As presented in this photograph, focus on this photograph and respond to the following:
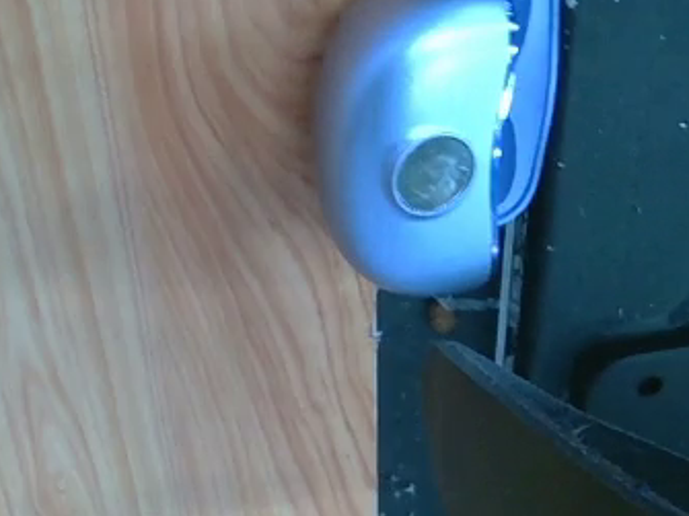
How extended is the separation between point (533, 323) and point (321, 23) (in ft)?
0.307

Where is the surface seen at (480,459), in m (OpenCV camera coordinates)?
(0.018, 0.027, 0.126)

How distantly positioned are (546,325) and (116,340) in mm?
101

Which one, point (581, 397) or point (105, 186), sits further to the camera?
point (581, 397)

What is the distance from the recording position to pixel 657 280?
0.731 feet

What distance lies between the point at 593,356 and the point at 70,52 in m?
0.145

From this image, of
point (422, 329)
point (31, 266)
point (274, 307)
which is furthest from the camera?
point (422, 329)

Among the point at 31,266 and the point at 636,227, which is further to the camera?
the point at 636,227

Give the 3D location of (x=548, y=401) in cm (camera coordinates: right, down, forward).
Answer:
(2.5, 1.8, 12.1)

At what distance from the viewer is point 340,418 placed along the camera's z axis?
0.224m

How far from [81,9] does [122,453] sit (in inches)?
4.32

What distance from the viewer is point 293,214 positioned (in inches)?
7.51

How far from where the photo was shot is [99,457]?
212 millimetres

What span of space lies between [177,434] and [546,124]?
11.0cm

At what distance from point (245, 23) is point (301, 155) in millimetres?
30

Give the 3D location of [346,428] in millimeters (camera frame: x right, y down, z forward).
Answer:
(0, 43, 227)

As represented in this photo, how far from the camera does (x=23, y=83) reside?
0.527 ft

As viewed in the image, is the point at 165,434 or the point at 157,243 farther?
the point at 165,434

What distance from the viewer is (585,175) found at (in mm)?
203

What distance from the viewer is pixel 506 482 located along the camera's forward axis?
0.382 feet

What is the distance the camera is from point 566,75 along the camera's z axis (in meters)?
0.191

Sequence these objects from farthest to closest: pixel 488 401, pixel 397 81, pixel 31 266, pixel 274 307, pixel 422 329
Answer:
pixel 422 329
pixel 274 307
pixel 31 266
pixel 397 81
pixel 488 401

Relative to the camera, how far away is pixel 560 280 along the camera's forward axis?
0.216 meters
